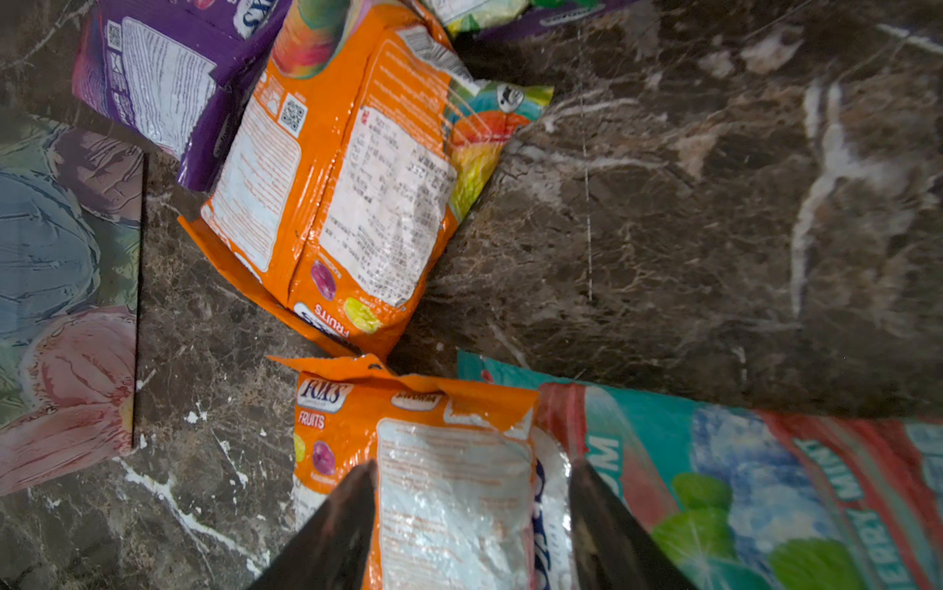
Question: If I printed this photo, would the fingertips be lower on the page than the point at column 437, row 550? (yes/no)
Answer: No.

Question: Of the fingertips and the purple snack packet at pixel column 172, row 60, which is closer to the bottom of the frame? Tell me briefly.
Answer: The fingertips are nearer the bottom of the frame than the purple snack packet at pixel column 172, row 60.

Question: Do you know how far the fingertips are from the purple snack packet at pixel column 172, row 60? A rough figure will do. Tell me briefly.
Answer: Approximately 24 centimeters.

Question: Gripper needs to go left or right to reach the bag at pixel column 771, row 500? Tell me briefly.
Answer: Going by the photo, right.

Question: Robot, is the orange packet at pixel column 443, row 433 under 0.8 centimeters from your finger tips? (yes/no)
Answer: no

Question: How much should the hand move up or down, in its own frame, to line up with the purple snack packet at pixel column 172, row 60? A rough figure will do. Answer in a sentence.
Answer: It's 11 centimeters up in the gripper's frame.

